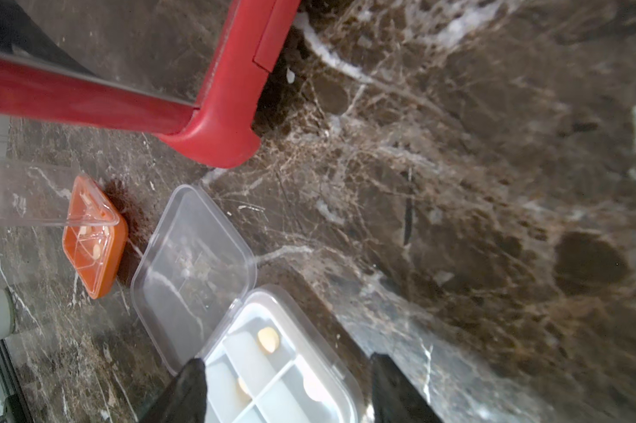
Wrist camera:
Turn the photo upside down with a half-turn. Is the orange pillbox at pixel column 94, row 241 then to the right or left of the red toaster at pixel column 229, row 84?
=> right
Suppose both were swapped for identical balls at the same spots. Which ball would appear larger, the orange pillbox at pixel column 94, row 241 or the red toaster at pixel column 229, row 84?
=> the red toaster
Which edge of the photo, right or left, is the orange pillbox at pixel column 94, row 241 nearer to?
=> left
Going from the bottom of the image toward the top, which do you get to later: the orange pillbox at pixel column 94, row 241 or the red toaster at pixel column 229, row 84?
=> the red toaster
